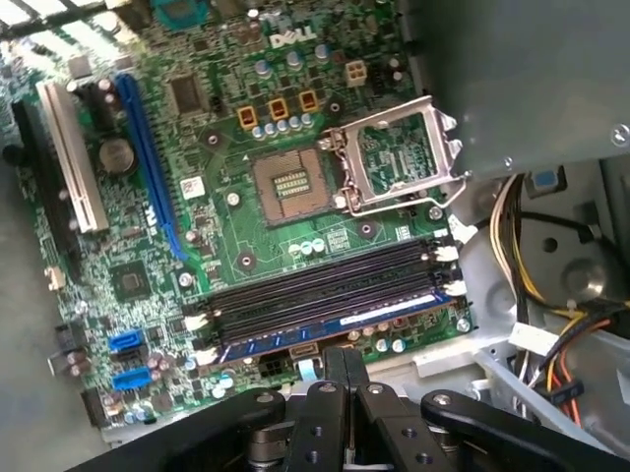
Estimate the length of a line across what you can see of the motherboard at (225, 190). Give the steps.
True span ≈ 24.9 cm
Edges: (36, 233), (448, 141)
Apparent span = sqrt((448 - 36)^2 + (233 - 141)^2) = 422 px
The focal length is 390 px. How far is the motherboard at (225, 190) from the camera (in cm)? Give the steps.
Depth = focal length * true span / apparent span = 390 * 24.9 / 422 = 23.0 cm
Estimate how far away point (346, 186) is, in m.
0.229
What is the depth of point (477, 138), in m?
0.191
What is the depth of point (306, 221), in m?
0.236
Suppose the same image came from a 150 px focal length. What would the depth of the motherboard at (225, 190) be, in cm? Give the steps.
Depth = focal length * true span / apparent span = 150 * 24.9 / 422 = 8.9 cm
